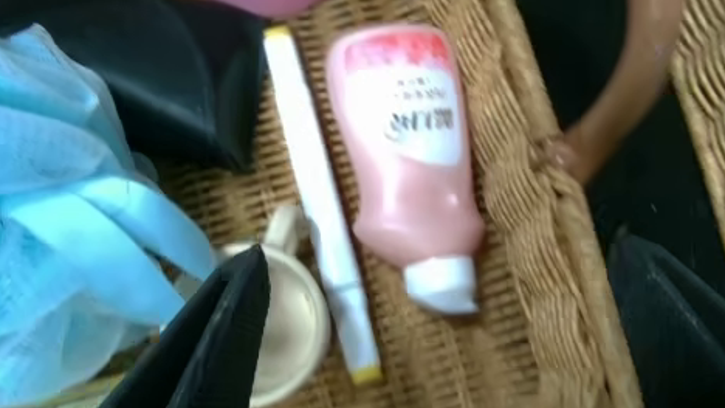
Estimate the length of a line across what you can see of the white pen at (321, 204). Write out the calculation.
Actual size ≈ 15.8 cm
Endpoints: (275, 27), (368, 381)
Size in pixels = √((368 − 275)² + (381 − 27)²) = 366 px
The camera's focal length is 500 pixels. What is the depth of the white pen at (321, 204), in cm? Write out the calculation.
Depth = focal length × actual size ÷ size in pixels = 500 × 15.8 ÷ 366 = 21.6 cm
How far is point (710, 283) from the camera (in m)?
0.23
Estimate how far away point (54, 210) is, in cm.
12.9
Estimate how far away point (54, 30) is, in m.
0.18
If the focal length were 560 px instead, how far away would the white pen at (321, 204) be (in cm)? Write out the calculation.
Depth = focal length × actual size ÷ size in pixels = 560 × 15.8 ÷ 366 = 24.2 cm
